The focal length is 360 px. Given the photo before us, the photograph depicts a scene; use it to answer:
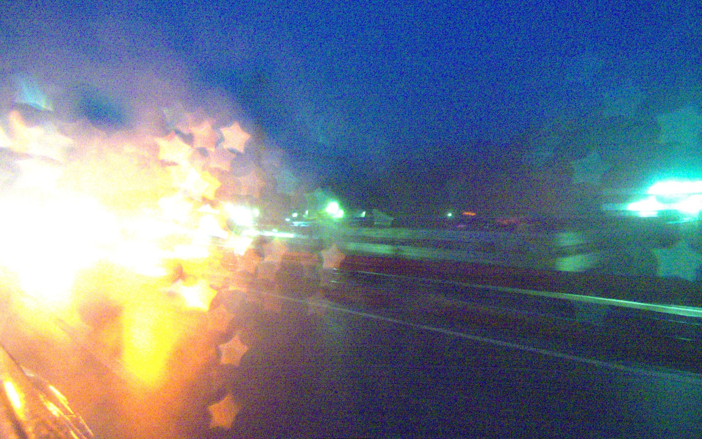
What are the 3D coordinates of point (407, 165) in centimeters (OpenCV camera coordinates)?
(469, -388, 2744)

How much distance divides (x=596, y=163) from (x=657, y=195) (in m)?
3.08

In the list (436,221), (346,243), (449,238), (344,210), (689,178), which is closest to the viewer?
(689,178)

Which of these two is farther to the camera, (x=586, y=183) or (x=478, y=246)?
(x=478, y=246)

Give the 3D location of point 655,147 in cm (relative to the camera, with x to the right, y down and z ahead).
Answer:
(1473, -328, 1735)

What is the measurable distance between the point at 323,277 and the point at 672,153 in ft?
63.4

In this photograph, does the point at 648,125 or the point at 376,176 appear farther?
the point at 376,176

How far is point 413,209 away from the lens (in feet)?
92.0

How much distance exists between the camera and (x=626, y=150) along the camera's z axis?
18437 millimetres

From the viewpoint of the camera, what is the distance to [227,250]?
1093 cm

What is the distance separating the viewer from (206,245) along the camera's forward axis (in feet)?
26.2

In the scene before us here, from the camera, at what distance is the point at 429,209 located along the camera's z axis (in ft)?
91.3

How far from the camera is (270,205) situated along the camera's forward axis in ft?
130

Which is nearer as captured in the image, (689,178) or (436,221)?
(689,178)

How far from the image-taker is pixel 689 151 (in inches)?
661

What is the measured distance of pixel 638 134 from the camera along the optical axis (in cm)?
1834

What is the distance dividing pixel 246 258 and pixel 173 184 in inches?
2258

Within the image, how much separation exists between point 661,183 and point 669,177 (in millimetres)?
1513

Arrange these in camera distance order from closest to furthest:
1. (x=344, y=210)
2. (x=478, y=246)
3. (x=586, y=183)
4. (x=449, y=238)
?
(x=586, y=183), (x=478, y=246), (x=449, y=238), (x=344, y=210)

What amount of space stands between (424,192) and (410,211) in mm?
4222

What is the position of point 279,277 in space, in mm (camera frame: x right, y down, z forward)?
(-4511, 3907, 25007)

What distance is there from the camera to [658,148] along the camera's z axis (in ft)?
56.0

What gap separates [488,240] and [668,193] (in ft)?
72.3
